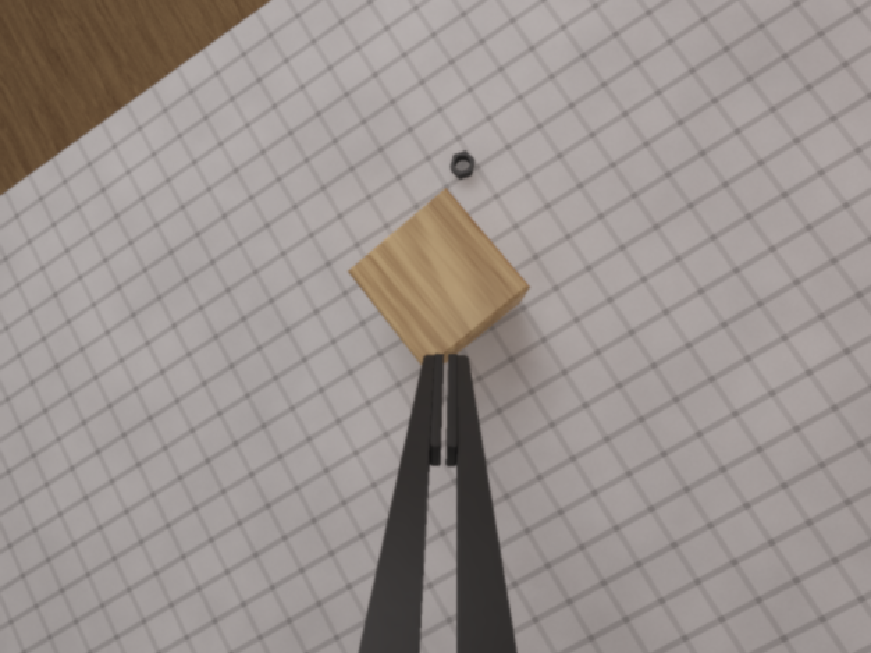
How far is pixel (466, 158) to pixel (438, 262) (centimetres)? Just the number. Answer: 7
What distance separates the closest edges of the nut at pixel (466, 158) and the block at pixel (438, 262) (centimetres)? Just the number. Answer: 2
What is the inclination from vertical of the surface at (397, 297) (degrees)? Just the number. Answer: 90
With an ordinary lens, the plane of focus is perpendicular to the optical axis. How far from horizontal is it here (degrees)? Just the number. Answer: 9
